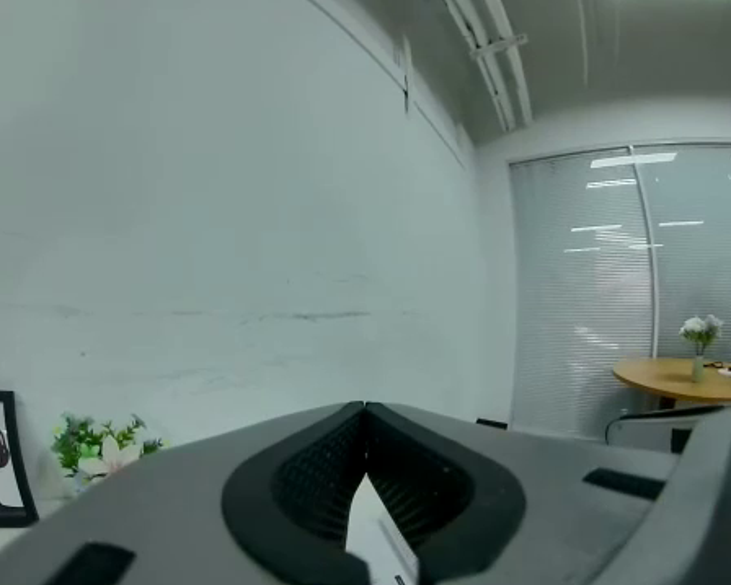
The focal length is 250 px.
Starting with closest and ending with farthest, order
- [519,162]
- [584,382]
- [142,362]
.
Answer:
[142,362] → [584,382] → [519,162]

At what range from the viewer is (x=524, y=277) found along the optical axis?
5.953ft

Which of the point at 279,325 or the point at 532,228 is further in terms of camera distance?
the point at 532,228

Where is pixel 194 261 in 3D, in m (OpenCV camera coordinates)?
(-0.309, -0.055, 0.393)

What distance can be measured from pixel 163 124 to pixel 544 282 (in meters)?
2.292

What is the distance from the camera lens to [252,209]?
0.477 m

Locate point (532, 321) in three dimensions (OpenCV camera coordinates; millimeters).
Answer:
(1344, 244, 1765)

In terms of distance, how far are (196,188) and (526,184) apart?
2.331m

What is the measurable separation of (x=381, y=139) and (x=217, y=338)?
86.7 cm

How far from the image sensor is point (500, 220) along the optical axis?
6.336 ft

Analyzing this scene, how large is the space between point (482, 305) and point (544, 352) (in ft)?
2.098

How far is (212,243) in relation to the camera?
417 mm

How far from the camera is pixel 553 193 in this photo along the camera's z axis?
166.2cm

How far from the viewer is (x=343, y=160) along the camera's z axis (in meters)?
0.689

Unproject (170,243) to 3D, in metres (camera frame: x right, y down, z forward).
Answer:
(-0.338, -0.083, 0.357)

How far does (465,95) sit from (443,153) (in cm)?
151.2

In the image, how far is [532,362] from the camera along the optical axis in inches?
68.78

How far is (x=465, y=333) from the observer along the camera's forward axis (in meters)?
1.543

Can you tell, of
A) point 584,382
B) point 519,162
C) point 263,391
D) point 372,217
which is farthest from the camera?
point 519,162

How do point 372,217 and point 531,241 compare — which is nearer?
point 372,217

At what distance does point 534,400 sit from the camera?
1.714 metres

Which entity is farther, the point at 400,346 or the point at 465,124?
the point at 465,124

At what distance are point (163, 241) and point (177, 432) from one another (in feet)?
1.119
